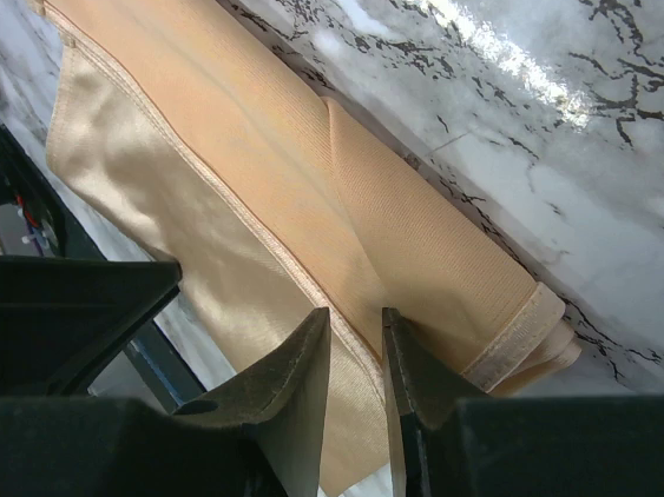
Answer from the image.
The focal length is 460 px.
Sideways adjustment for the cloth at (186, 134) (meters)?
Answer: 0.068 meters left
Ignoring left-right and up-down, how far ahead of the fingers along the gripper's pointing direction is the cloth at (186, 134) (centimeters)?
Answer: 7.4 centimeters
